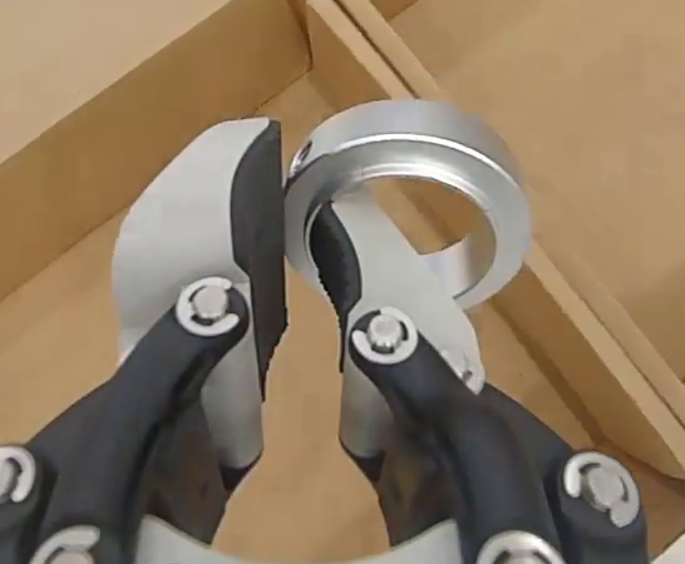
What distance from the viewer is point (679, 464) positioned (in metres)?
0.200

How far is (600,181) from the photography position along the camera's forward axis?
265 mm

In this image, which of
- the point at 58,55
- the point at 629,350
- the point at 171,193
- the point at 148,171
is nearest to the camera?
the point at 171,193

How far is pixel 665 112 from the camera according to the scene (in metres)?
0.264

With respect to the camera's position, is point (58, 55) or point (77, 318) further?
point (77, 318)

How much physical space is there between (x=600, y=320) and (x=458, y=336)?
0.398 feet

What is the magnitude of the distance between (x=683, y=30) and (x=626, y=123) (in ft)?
0.172

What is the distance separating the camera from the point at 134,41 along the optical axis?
207mm

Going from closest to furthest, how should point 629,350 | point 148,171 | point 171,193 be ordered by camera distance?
1. point 171,193
2. point 629,350
3. point 148,171

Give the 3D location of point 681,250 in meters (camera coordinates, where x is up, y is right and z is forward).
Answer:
(0.014, 0.145, 0.264)

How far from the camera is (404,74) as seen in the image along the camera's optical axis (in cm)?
19.9

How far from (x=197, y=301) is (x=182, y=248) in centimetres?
1.3

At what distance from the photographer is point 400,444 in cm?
8.9

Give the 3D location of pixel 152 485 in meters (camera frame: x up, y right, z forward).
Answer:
(-0.024, -0.023, 0.075)

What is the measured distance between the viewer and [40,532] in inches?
2.77

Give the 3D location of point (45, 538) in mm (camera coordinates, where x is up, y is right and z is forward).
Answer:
(-28, -32, 66)

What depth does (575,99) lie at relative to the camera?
0.867 ft

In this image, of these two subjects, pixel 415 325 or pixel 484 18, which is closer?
pixel 415 325

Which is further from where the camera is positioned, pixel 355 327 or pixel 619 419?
pixel 619 419

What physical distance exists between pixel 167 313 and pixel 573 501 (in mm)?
59

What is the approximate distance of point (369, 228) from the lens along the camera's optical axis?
0.117 metres

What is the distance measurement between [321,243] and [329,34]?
4.48 inches

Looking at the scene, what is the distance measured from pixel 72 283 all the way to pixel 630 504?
0.799 ft
